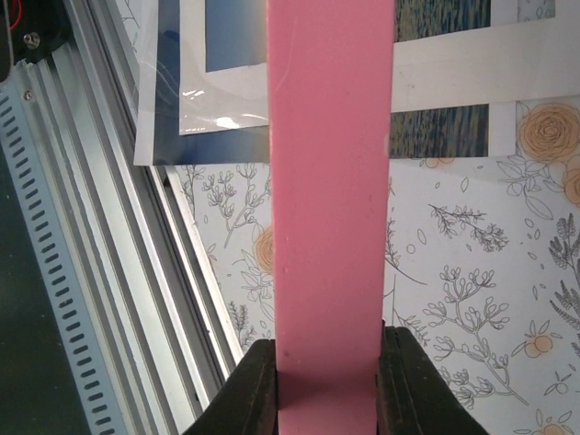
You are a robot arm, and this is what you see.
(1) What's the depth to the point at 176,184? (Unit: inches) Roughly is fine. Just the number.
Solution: 13
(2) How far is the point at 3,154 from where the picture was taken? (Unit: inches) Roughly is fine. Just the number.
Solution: 16
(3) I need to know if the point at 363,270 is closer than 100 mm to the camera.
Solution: yep
